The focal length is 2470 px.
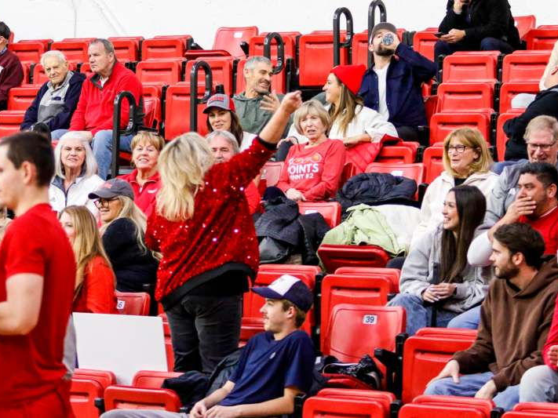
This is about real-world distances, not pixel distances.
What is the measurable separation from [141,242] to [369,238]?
1.33 m

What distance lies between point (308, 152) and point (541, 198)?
3.72 meters

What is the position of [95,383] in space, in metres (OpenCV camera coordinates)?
(-0.79, 0.75, 10.57)

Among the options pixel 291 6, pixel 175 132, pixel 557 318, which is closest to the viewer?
pixel 557 318

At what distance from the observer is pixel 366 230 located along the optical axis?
12974 mm

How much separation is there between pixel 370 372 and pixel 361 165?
481 cm

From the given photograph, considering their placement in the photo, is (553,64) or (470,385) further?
(553,64)

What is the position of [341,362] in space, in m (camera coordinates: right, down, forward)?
(0.27, 0.67, 10.76)

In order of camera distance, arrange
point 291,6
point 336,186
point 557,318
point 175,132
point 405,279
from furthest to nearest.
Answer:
point 291,6 > point 175,132 > point 336,186 > point 405,279 > point 557,318

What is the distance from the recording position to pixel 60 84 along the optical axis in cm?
1802

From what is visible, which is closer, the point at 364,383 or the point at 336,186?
the point at 364,383

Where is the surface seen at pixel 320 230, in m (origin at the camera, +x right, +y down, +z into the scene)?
(0.22, 0.12, 13.12)

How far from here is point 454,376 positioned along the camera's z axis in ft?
31.5

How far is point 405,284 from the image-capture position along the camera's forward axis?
11.3 metres

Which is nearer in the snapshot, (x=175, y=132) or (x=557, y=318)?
(x=557, y=318)

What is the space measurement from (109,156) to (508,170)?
15.7 ft

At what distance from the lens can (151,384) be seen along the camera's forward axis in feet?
34.4

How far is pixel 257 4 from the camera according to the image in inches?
909

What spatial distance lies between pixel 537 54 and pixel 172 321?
7.27m

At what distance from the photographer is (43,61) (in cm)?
1813

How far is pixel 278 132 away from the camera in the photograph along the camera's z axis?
30.6ft

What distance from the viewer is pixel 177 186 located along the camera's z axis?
9.92 m

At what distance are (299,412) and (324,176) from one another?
501 cm
